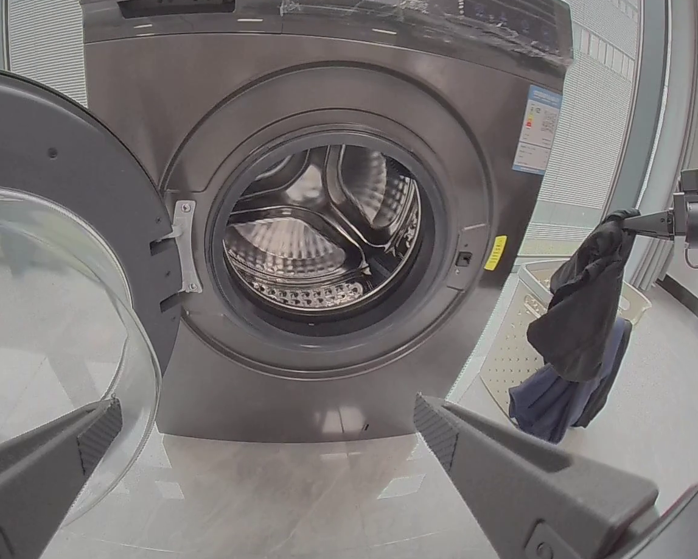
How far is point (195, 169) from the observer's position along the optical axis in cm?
30.8

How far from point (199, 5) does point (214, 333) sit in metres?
0.423

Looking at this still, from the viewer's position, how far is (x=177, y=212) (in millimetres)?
328

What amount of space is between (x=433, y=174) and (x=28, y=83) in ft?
1.375

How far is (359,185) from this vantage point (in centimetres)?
66.7

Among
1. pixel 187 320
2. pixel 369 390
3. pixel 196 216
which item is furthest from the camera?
pixel 369 390

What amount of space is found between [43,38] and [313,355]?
131.9 cm

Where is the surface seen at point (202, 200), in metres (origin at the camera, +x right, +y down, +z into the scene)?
(-0.167, -0.091, 0.330)

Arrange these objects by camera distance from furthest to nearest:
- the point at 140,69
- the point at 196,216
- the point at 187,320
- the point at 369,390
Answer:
1. the point at 369,390
2. the point at 187,320
3. the point at 196,216
4. the point at 140,69

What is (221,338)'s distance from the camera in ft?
1.477

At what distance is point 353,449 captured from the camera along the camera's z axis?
0.673 m

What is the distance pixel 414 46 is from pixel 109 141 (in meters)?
0.315

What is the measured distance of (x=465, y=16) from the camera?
0.272 m

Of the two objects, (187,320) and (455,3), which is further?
(187,320)

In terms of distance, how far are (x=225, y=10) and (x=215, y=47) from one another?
0.125 ft

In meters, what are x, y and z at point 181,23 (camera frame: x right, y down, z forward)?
(-0.148, -0.249, 0.215)

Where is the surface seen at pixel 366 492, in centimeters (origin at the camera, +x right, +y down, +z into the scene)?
(5.5, 42.9, 59.6)

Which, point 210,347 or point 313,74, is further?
point 210,347

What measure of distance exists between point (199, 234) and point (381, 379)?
0.395 meters

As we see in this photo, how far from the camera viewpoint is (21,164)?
132mm

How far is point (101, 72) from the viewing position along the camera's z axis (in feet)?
0.706

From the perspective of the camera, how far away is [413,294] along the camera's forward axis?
19.00 inches

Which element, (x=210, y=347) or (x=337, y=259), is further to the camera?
(x=337, y=259)
